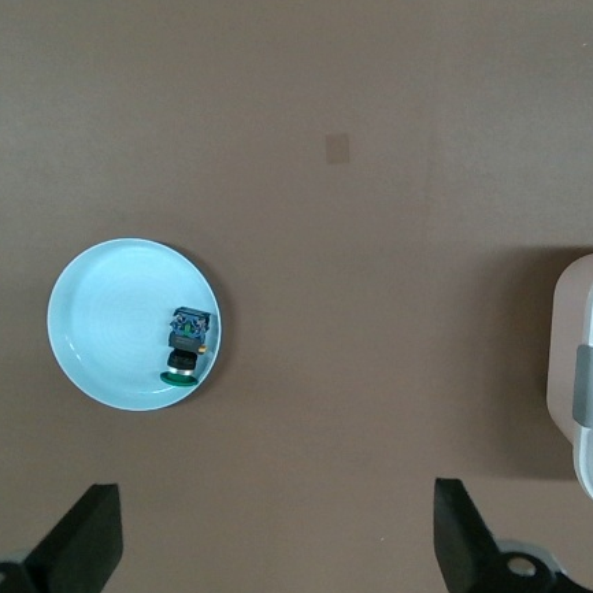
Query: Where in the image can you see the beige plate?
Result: I'd need a view that shows the beige plate, and this one doesn't.
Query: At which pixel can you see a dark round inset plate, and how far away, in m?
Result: I can't tell, because I don't see any dark round inset plate.
